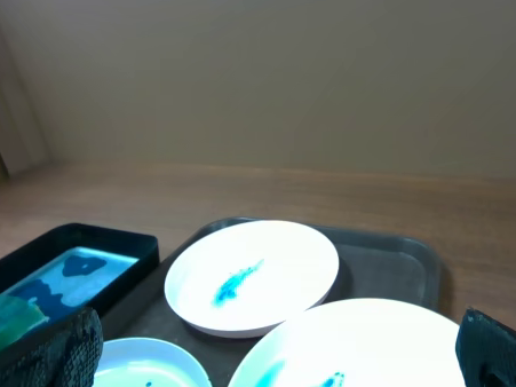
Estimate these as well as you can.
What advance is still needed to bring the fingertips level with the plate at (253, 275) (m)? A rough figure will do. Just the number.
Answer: 0.26
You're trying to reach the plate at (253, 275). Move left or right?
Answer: left
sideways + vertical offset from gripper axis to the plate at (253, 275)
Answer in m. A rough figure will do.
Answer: 0.03 to the left; 0.18 down
